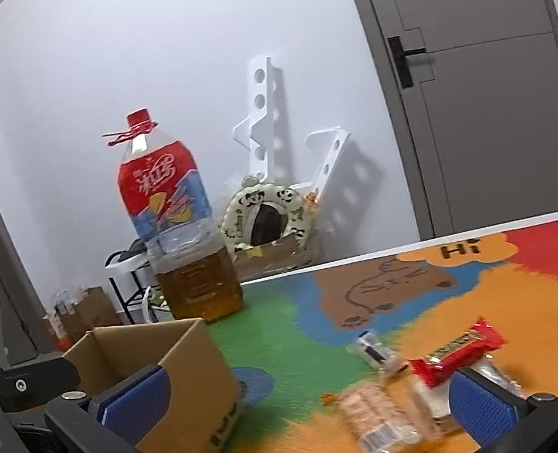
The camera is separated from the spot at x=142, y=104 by 213 cm.
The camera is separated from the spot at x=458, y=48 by 168 cm.
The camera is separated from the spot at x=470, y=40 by 165 cm.
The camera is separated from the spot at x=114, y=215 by 239 cm.
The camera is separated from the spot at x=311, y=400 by 36 cm.
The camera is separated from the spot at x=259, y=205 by 179 cm.
